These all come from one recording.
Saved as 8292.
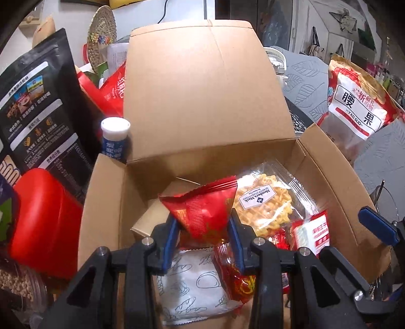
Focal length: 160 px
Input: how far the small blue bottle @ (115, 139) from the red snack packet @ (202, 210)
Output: approx. 12.0 cm
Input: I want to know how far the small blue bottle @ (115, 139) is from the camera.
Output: approx. 14.4 cm
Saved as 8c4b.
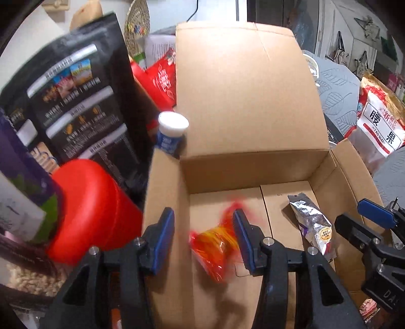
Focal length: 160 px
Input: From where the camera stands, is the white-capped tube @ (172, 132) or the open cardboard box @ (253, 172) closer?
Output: the white-capped tube
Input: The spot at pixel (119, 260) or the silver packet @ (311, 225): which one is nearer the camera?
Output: the spot at pixel (119, 260)
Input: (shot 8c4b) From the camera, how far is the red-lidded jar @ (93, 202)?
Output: approx. 8.8 cm
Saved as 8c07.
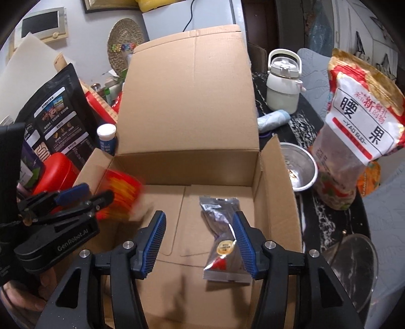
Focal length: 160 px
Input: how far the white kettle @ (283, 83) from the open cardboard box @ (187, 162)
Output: approx. 32.0 cm
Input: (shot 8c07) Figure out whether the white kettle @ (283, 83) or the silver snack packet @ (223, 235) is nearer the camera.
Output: the silver snack packet
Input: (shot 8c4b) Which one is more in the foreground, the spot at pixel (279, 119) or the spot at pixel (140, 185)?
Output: the spot at pixel (279, 119)
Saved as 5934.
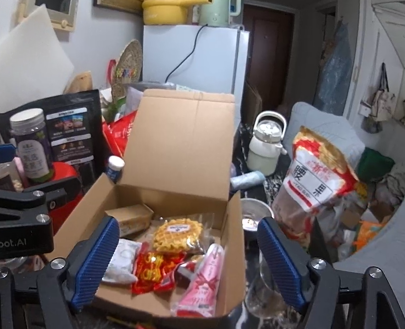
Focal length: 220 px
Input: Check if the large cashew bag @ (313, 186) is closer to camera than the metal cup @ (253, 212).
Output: yes
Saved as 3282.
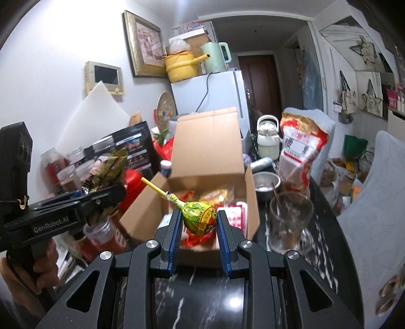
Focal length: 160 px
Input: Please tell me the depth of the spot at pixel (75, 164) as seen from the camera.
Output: approx. 32.2 cm
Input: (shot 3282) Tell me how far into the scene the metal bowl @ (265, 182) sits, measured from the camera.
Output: approx. 46.8 cm
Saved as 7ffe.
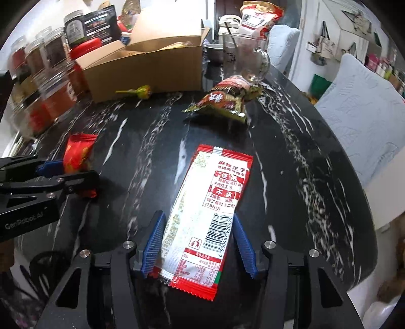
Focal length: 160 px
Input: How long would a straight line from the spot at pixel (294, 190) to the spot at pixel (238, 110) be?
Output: approx. 10.6 cm
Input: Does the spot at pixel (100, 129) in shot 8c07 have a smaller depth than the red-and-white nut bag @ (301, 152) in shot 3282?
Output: yes
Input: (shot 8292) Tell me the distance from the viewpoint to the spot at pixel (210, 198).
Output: approx. 9.3 cm
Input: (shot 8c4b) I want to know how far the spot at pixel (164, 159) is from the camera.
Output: approx. 16.1 cm
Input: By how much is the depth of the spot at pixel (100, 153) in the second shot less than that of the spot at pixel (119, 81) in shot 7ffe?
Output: 7.6 cm
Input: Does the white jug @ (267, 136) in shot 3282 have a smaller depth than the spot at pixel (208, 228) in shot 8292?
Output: no
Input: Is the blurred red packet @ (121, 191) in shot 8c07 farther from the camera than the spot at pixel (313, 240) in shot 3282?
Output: no
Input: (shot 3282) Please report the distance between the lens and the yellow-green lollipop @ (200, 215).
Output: approx. 10.9 cm
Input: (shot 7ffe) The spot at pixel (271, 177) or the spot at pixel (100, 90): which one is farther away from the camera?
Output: the spot at pixel (100, 90)
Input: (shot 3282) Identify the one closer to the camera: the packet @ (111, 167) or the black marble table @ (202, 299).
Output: the packet
